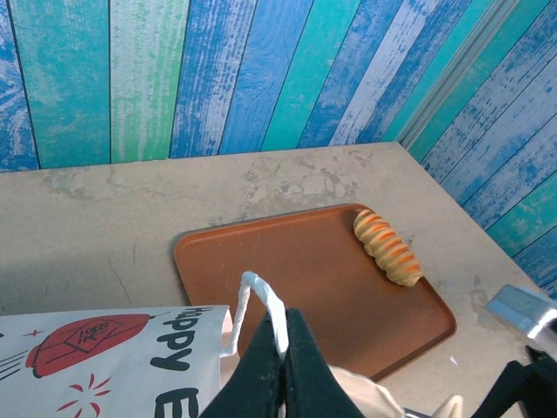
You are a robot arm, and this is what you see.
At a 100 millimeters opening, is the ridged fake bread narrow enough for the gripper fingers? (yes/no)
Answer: yes
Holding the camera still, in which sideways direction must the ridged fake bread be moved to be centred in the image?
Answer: left
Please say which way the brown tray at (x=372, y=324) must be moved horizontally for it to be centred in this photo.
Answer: left
